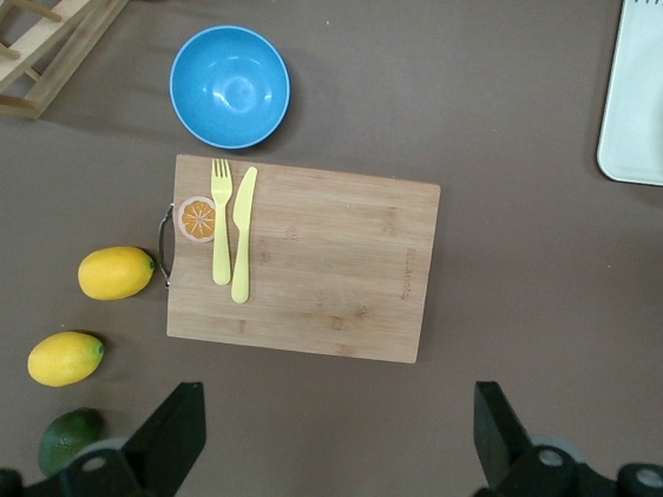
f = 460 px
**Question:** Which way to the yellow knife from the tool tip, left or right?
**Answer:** left

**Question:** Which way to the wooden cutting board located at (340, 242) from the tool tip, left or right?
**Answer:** left

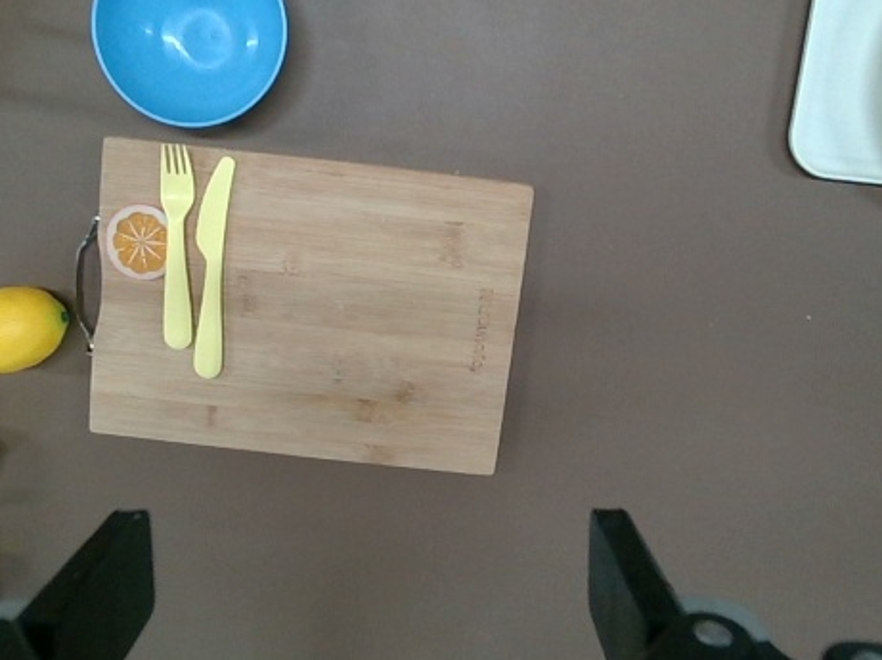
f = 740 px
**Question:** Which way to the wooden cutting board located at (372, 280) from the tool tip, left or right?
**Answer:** left

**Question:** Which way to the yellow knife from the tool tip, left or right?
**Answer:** left

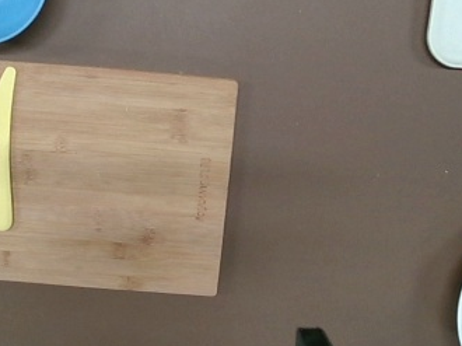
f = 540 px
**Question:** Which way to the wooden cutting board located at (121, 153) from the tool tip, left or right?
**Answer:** left

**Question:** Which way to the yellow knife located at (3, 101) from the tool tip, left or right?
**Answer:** left

